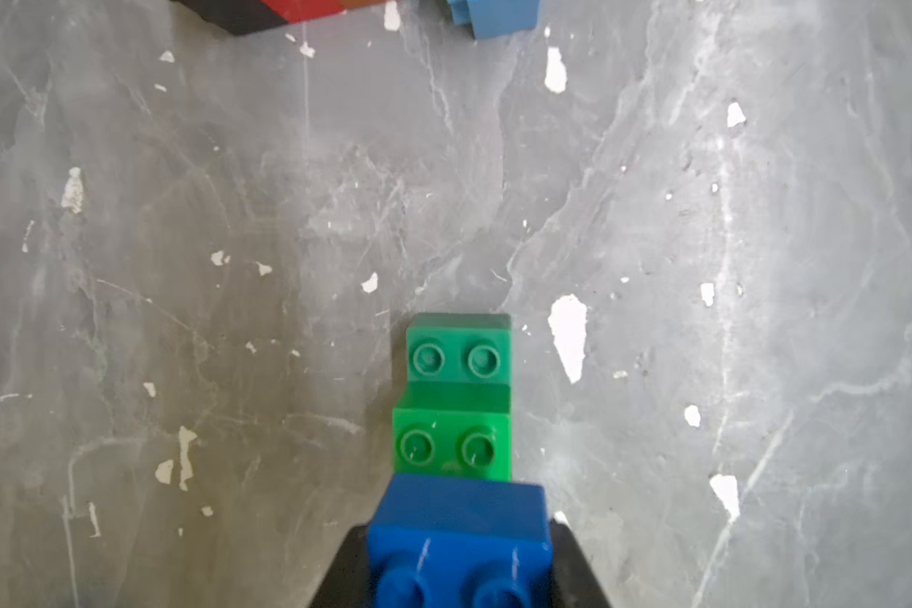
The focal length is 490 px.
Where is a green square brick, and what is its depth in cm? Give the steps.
Pixel: (459, 346)
Opposite edges: (407, 348), (510, 349)
Apparent size = sqrt((510 - 407)^2 + (349 - 348)^2) = 103 px
Real size ≈ 3.0 cm
Distance from the camera = focal length * real size / apparent size = 490 * 3.0 / 103 = 14.3 cm
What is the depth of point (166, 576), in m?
0.192
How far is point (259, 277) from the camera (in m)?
0.171
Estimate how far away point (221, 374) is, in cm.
17.8
